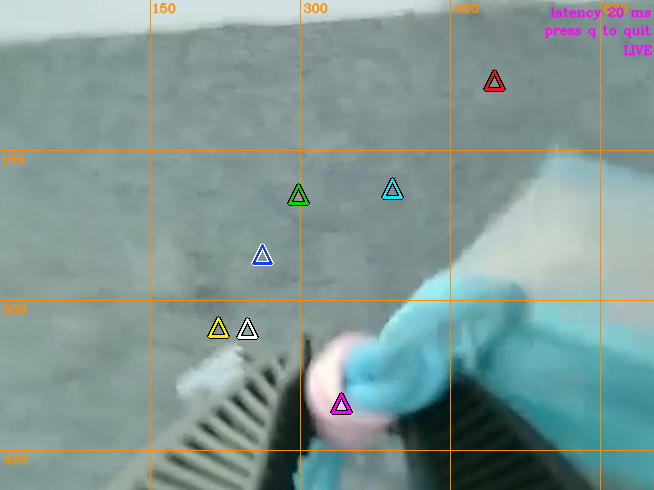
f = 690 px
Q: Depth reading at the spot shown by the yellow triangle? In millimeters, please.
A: 269
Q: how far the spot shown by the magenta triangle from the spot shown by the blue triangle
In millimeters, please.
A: 187
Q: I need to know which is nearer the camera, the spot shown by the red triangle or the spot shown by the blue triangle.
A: spot shown by the blue triangle
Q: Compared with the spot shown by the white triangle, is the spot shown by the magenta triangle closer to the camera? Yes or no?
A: yes
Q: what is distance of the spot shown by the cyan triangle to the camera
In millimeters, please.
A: 303
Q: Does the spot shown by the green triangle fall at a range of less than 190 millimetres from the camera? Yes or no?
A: no
